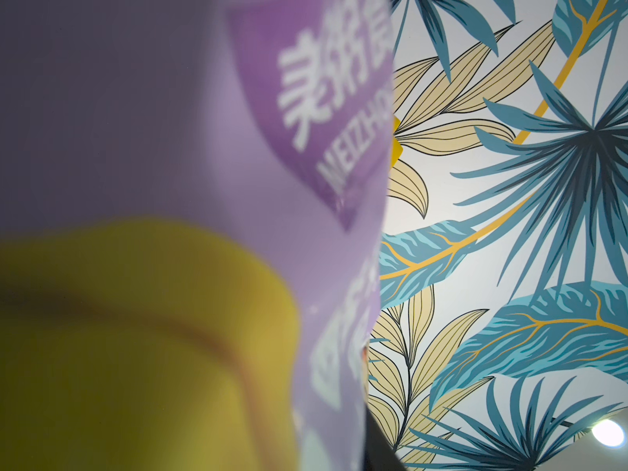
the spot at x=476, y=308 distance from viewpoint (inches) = 24.4
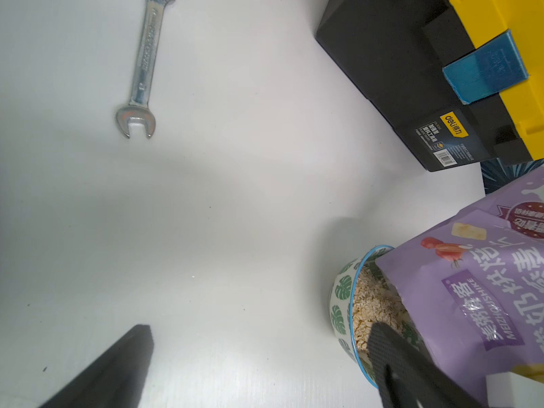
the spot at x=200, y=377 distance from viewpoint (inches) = 6.7
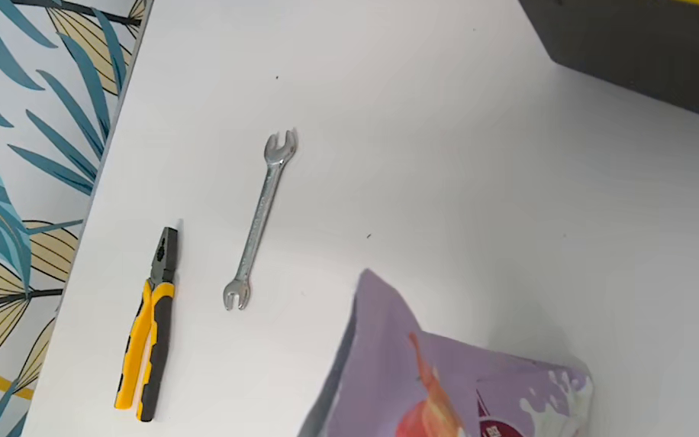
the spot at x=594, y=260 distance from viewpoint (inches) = 12.4
